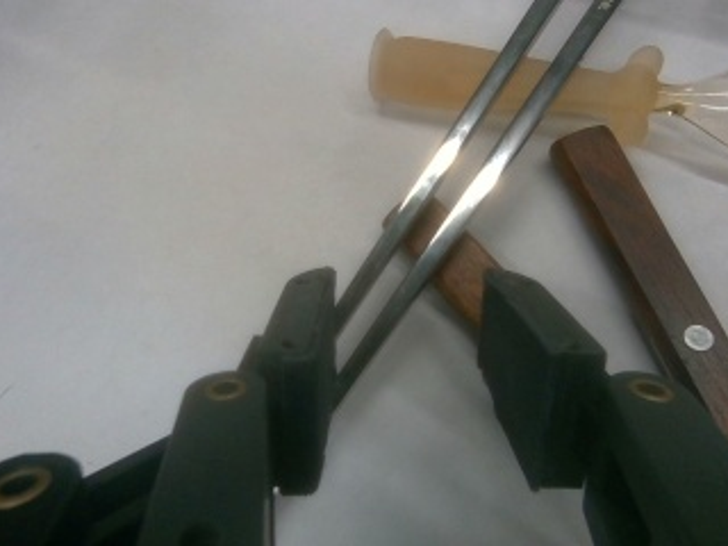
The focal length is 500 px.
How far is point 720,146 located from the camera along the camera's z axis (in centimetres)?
13.5

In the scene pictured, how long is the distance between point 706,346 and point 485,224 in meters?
0.059

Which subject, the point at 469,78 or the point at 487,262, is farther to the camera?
the point at 469,78

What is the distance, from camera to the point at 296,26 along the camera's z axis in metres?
0.181

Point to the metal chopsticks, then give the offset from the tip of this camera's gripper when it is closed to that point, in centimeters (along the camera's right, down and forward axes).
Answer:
[494,171], offset (2.8, -3.5, 2.6)

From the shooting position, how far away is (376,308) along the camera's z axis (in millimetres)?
133

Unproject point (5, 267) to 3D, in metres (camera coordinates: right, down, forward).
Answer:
(-0.116, -0.002, 0.159)

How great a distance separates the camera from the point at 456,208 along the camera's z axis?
13.3 cm

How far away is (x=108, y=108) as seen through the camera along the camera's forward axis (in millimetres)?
180

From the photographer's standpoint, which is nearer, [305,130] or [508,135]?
[508,135]

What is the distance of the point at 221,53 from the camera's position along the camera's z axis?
0.182 meters

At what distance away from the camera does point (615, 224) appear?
121 millimetres

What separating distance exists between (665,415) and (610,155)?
8.8 cm

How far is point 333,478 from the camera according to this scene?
118 mm

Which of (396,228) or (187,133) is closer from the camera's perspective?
(396,228)

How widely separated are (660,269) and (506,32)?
0.095 metres

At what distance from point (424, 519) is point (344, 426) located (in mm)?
28

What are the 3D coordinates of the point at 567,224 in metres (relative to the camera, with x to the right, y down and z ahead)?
(0.055, -0.013, 0.134)
